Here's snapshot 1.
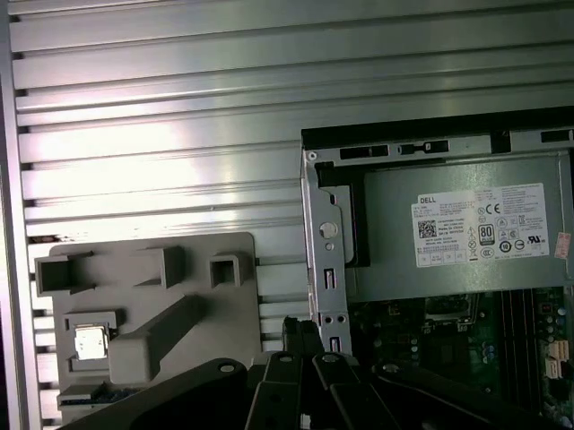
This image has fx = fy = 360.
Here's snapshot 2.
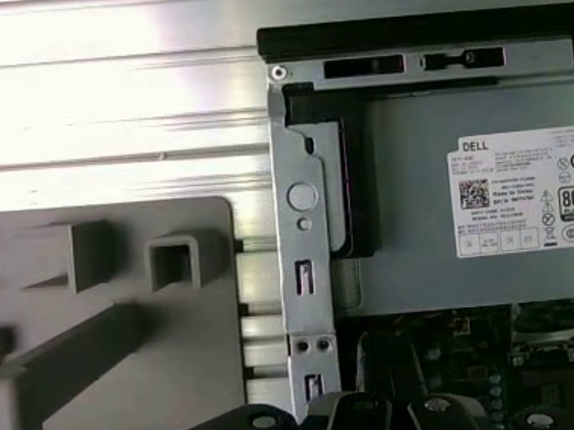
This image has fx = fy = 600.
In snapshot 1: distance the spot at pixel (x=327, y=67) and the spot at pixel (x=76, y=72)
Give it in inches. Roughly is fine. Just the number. 10
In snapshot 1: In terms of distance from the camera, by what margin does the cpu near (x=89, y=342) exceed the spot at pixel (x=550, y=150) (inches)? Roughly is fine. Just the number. 6
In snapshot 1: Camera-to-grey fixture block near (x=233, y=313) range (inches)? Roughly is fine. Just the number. 14
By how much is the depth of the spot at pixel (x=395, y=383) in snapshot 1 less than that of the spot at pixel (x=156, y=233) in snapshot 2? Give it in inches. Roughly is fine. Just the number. 11
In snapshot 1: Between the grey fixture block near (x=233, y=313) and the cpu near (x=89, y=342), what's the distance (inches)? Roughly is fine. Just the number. 6
